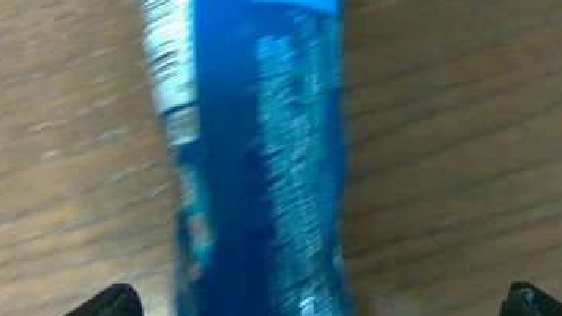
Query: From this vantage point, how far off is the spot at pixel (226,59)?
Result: 9.8 cm
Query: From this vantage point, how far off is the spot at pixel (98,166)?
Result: 14.2 cm
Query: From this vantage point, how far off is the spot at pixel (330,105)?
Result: 10.3 cm
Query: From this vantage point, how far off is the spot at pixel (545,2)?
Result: 13.3 cm
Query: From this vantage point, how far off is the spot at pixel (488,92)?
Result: 13.3 cm
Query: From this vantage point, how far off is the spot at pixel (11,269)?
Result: 14.3 cm
